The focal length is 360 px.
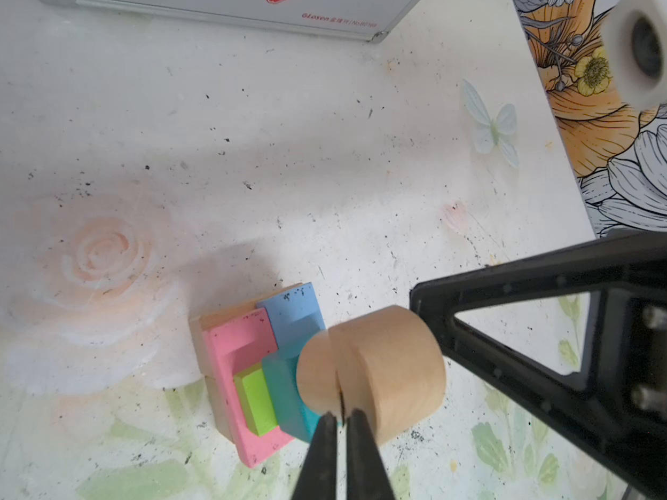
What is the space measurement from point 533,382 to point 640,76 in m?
0.096

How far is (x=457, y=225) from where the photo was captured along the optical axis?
341 mm

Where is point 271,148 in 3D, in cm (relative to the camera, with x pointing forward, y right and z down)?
(25.0, -4.3, -6.7)

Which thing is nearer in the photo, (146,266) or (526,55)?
(146,266)

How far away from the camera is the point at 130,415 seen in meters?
0.183

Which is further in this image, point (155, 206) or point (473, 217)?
point (473, 217)

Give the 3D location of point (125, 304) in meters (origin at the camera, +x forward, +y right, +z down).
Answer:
(0.190, -0.106, 0.026)

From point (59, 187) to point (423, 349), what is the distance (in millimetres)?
189

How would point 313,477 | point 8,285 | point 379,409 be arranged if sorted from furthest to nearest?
1. point 8,285
2. point 379,409
3. point 313,477

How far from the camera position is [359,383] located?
10.5cm

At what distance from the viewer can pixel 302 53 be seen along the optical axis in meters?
0.279

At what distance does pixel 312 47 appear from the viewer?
0.938 ft

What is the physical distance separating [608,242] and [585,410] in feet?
0.158

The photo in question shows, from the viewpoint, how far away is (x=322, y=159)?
271mm

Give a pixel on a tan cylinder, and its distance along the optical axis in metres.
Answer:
(372, 373), 0.101 metres

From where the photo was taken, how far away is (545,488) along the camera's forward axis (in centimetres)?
34.0

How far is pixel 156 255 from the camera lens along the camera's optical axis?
201 millimetres

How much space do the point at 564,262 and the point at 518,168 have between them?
0.366 m
